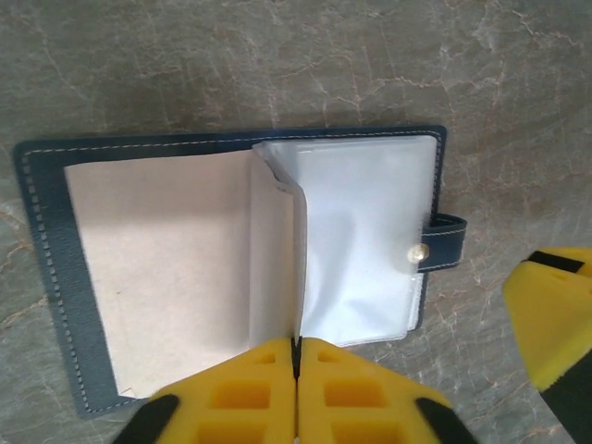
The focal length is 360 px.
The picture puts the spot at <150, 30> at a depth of 11.3 cm.
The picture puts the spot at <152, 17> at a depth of 11.2 cm.
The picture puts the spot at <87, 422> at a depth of 14.8 cm.
